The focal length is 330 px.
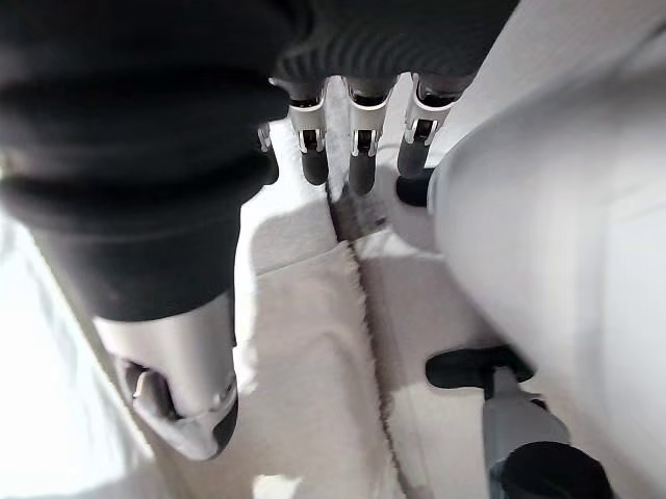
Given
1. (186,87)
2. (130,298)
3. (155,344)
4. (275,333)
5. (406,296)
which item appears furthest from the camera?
(406,296)

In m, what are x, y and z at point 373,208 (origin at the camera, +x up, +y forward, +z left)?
(0.108, 0.620, -0.105)

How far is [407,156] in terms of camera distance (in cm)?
16.2

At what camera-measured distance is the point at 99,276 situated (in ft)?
0.248

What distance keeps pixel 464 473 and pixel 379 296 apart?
38.2cm

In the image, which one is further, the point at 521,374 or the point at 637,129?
the point at 521,374

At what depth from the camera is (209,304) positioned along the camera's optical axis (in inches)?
4.62

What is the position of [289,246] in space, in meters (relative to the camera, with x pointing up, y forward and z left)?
(0.024, 0.423, 0.036)

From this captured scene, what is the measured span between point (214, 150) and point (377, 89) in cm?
8.2

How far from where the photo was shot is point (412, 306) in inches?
25.01

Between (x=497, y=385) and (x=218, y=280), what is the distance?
0.542m

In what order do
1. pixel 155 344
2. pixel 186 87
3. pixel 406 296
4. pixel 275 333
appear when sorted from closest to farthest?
pixel 186 87, pixel 155 344, pixel 275 333, pixel 406 296

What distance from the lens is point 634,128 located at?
0.156m

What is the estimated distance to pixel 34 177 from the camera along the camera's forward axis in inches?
2.41

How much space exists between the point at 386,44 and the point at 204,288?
0.085 meters

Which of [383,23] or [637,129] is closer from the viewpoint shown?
[383,23]

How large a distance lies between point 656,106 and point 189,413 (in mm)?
248

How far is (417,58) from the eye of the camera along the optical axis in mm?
81

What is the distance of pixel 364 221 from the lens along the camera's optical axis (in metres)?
0.617

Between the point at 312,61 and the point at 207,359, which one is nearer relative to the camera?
the point at 312,61

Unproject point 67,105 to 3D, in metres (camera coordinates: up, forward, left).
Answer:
(0.027, 0.055, 0.042)

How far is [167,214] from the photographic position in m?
0.069
